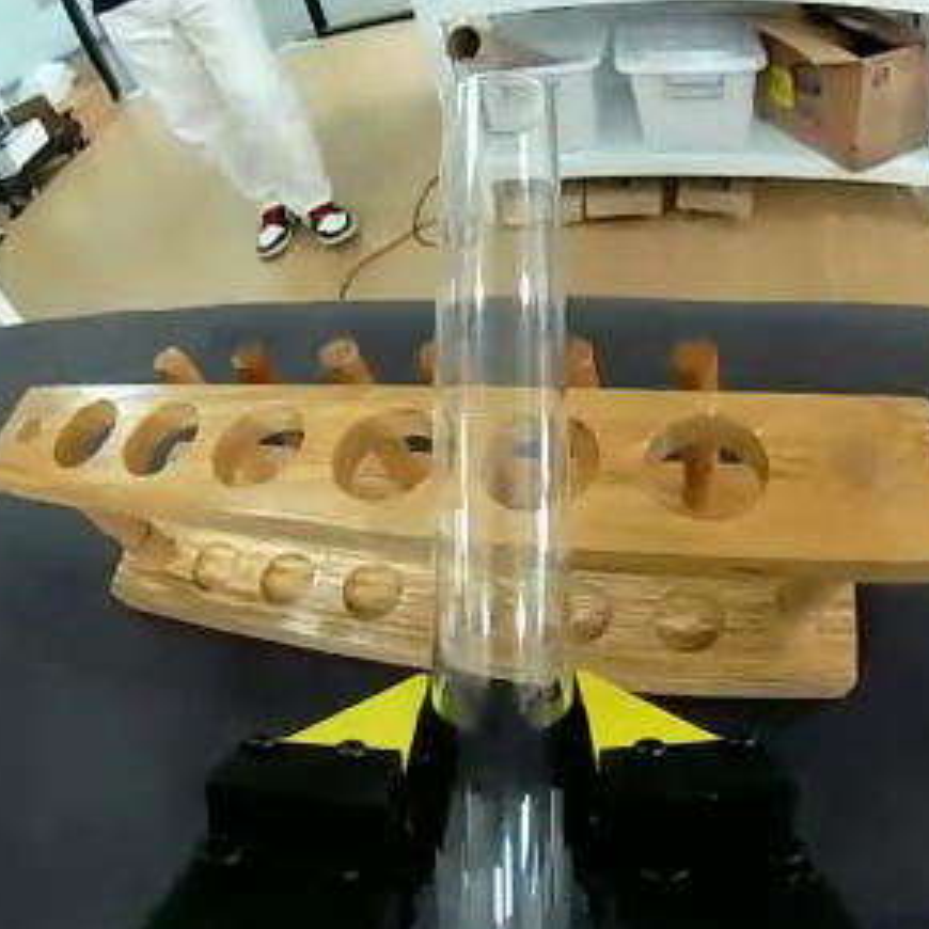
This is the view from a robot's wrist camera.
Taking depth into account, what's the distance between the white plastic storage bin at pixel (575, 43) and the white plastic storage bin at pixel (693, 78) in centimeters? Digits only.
30.1
